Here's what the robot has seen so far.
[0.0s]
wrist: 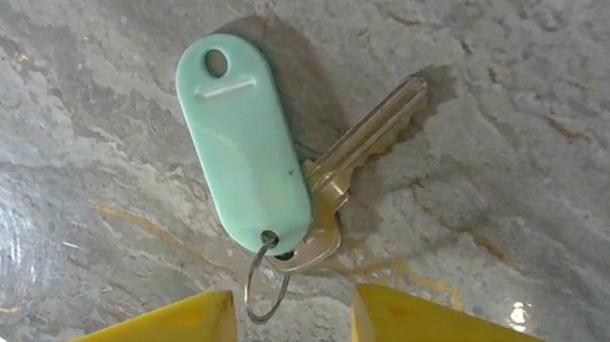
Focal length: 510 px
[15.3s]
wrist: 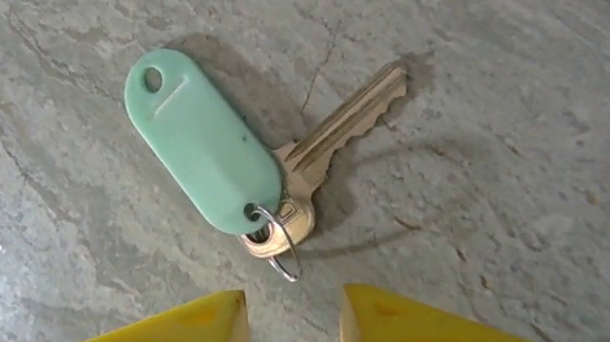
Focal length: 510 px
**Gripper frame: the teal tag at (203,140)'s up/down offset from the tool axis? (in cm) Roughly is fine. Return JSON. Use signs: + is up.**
{"up_cm": 2}

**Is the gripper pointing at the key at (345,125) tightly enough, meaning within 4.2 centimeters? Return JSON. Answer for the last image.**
{"value": true}

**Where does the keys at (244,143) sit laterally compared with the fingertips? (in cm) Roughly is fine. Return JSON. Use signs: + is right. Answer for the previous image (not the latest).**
{"right_cm": -1}

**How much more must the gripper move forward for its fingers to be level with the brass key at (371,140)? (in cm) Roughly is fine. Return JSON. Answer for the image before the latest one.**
{"value_cm": 2}

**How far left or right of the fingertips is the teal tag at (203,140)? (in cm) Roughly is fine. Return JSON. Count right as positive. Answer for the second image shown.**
{"right_cm": -2}

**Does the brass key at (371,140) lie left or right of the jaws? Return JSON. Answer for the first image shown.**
{"value": "right"}

